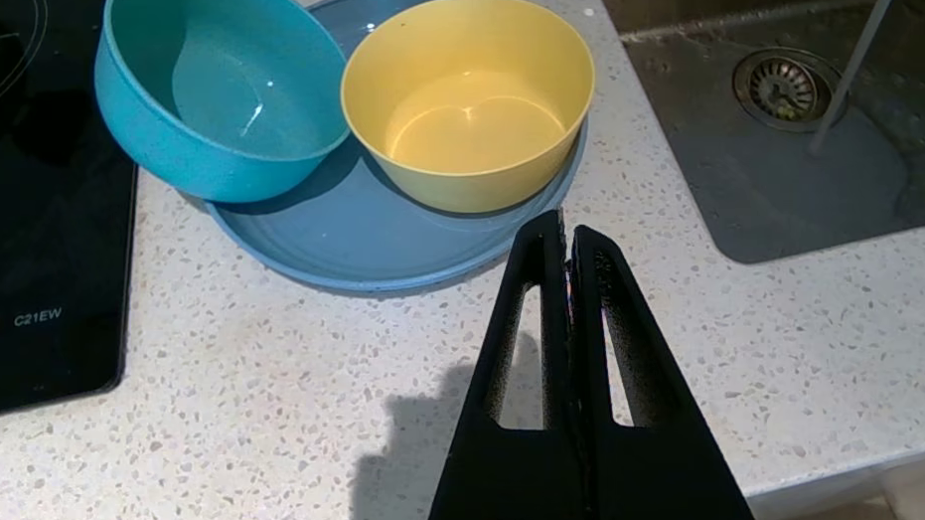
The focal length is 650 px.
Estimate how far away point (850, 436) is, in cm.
27.6
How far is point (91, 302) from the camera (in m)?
0.31
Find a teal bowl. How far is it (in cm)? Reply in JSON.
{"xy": [221, 63], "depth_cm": 32.1}
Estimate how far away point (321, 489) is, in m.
0.27
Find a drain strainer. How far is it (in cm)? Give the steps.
Position in the image: (786, 80)
Opposite edges: (735, 68), (828, 104)
Size in the image = √((828 − 735)² + (104 − 68)²) = 100 px
Actual size ≈ 9.0 cm
Distance from the camera = focal length × actual size / size in the image = 650 × 9.0 / 100 = 58.5 cm
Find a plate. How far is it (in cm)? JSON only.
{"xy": [340, 234], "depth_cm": 31.5}
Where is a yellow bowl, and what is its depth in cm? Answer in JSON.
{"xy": [468, 78], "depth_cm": 34.8}
